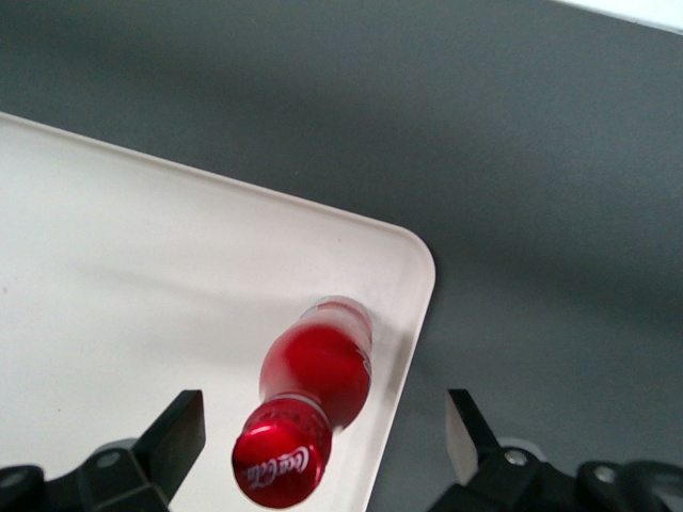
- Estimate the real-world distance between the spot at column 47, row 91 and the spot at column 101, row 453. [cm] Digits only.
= 31.2
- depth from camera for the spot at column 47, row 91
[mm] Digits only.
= 303
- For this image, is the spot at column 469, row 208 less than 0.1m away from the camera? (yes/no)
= No
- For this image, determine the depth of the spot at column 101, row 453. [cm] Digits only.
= 10.0
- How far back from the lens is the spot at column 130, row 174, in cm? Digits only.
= 30.1
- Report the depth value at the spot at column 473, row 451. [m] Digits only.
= 0.102
